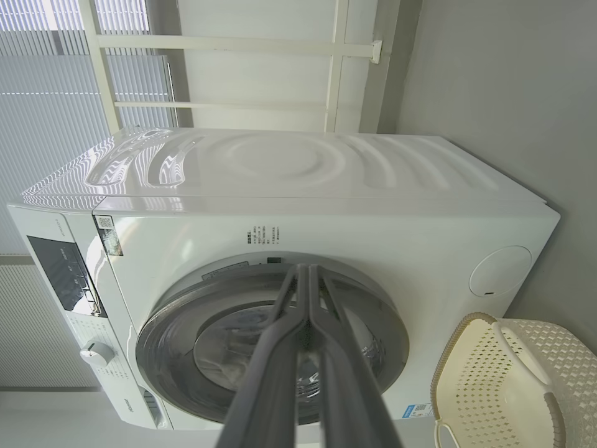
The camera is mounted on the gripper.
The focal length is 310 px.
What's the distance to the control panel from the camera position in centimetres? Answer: 43.9 cm
